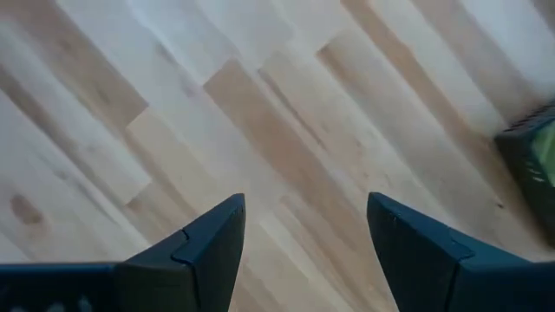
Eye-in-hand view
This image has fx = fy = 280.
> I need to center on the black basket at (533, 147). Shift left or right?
Right, I think.
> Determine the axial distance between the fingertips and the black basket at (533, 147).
Approx. 11.6 cm.
